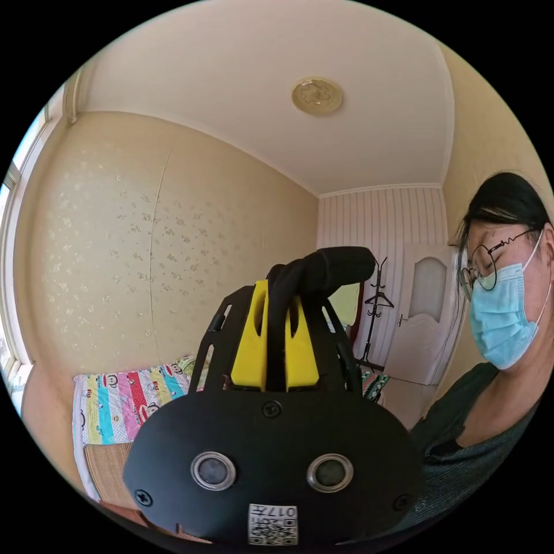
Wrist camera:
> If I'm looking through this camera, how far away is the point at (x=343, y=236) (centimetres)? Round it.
~283 centimetres.
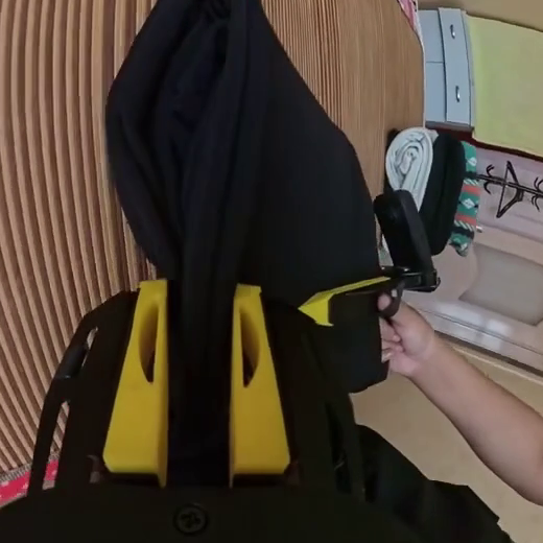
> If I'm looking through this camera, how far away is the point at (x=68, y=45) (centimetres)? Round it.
~14 centimetres.
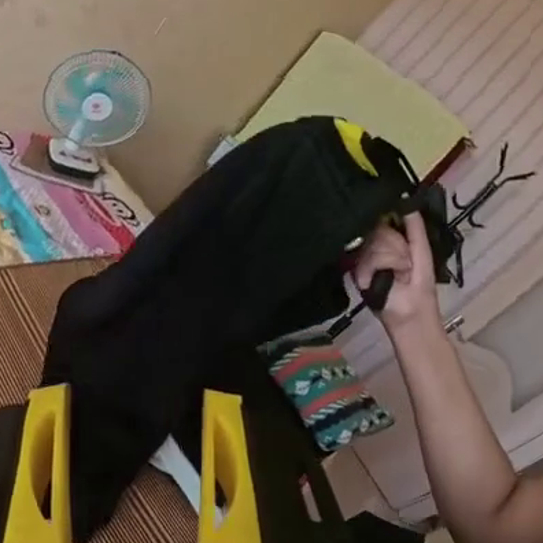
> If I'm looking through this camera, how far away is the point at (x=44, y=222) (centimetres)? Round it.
~105 centimetres.
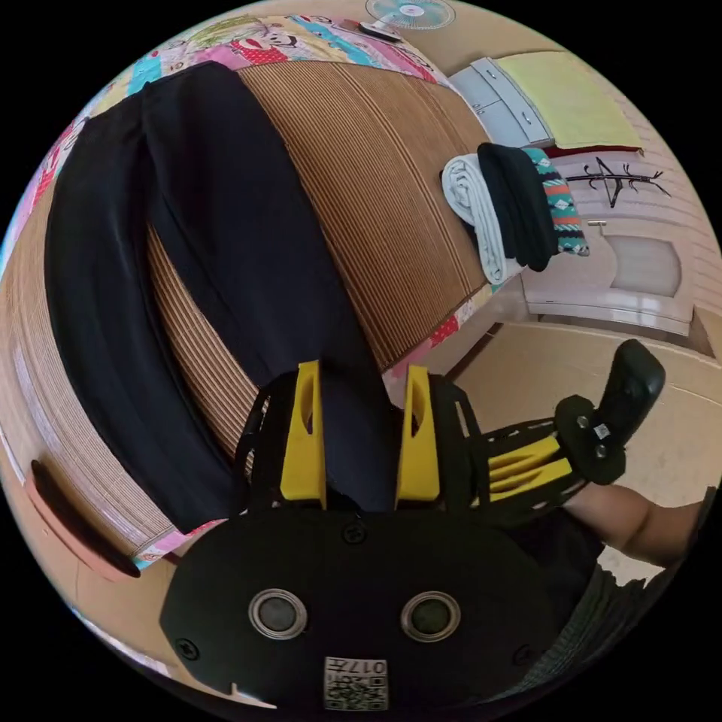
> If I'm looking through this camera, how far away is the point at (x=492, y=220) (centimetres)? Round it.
~36 centimetres.
